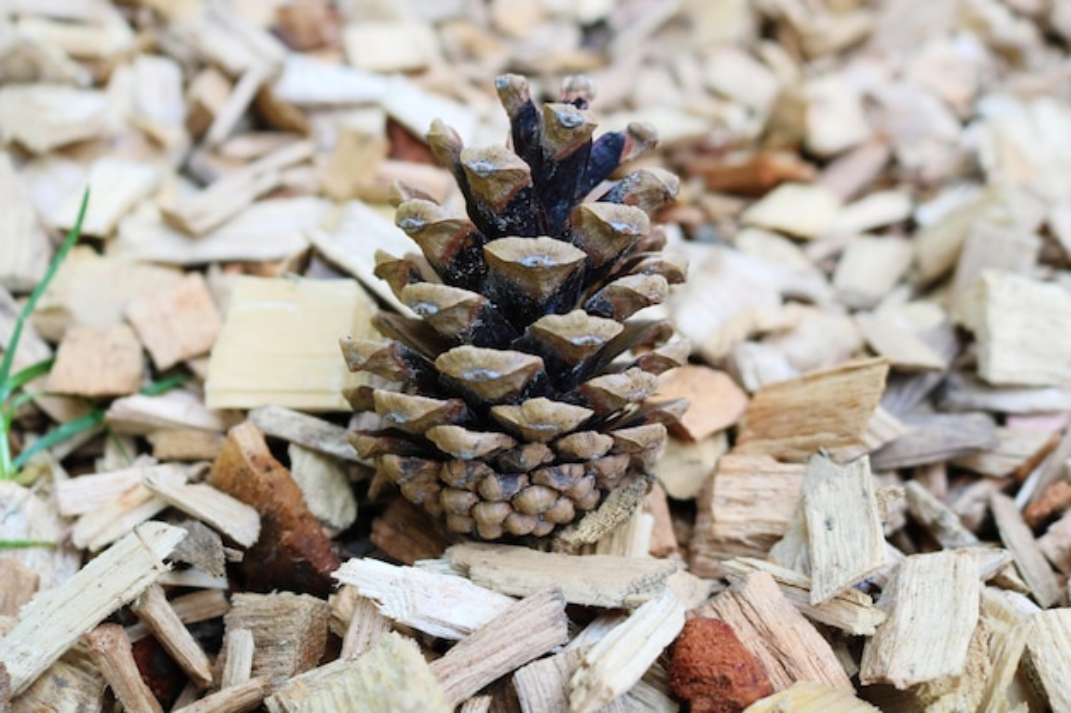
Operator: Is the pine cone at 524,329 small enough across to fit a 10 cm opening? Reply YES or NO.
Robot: YES.
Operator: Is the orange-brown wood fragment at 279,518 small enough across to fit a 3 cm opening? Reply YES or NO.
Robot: YES.
